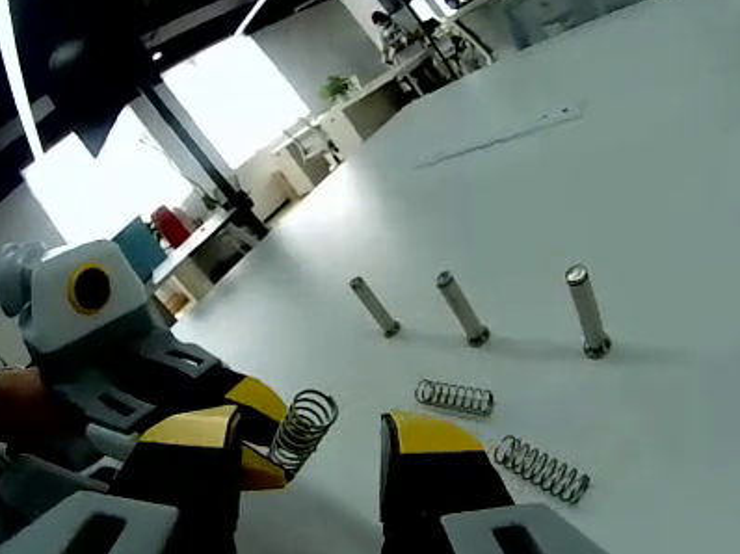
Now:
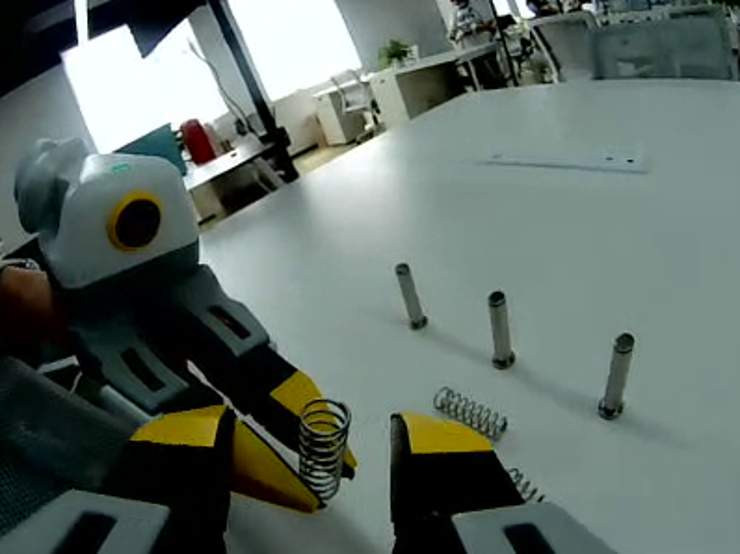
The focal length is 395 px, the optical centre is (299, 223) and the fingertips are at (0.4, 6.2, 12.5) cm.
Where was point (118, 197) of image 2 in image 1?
[71, 271]
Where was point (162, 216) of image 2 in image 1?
[111, 279]
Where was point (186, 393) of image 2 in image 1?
[154, 412]
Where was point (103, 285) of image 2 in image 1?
[74, 346]
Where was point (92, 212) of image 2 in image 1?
[52, 287]
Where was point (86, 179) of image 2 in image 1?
[44, 262]
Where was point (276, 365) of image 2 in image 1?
[228, 376]
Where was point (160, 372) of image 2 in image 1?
[132, 402]
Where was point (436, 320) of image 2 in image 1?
[407, 322]
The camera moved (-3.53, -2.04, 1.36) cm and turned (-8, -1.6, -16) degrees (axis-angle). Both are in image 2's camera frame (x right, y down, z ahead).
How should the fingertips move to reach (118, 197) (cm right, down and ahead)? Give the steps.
Same point in image 1: (71, 271)
Lens distortion: too large to triangulate
Depth ≈ 14.9 cm
Right of the camera ≈ -7.4 cm
Down from the camera ≈ -1.1 cm
Offset = (right, down, depth) − fingertips = (-7.4, -1.1, 14.9) − (0.4, 6.2, 12.5) = (-7.8, -7.3, 2.4) cm
Would closing now pinch that exact spot? no
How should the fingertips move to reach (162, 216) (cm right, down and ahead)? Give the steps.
Same point in image 1: (111, 279)
Lens distortion: too large to triangulate
Depth ≈ 16.9 cm
Right of the camera ≈ -6.1 cm
Down from the camera ≈ -0.3 cm
Offset = (right, down, depth) − fingertips = (-6.1, -0.3, 16.9) − (0.4, 6.2, 12.5) = (-6.5, -6.5, 4.4) cm
Would closing now pinch that exact spot? no
